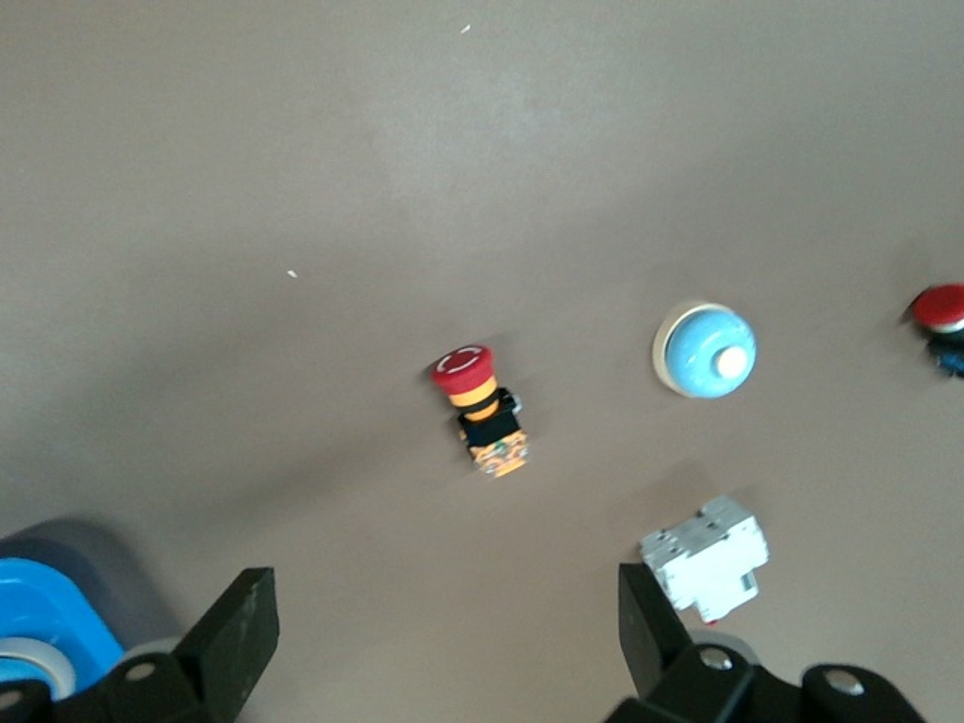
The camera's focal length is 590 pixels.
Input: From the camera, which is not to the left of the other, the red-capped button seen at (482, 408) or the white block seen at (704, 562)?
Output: the white block
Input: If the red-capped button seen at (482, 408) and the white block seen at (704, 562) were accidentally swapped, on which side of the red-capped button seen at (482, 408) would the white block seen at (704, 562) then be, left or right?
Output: left
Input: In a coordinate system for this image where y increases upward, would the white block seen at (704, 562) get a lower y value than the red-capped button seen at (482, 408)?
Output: yes
